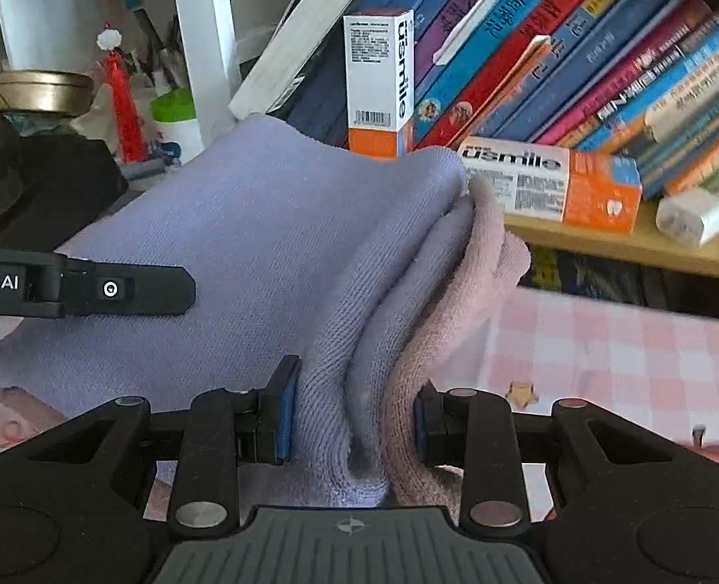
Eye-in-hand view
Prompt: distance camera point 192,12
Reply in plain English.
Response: Measured from the camera, point 192,12 is 323 mm away.

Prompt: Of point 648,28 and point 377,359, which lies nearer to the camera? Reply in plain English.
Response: In this photo, of point 648,28 and point 377,359, the one closer to the camera is point 377,359.

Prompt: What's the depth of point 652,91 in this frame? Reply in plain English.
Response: Seen from the camera, point 652,91 lies at a depth of 314 mm.

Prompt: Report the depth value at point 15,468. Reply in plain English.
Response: The image puts point 15,468 at a depth of 59 mm.

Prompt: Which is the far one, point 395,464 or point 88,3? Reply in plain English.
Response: Ranking point 395,464 and point 88,3 by depth, the farther comes out as point 88,3.

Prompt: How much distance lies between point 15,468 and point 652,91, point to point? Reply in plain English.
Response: Measured in 3D, the distance from point 15,468 to point 652,91 is 414 mm.

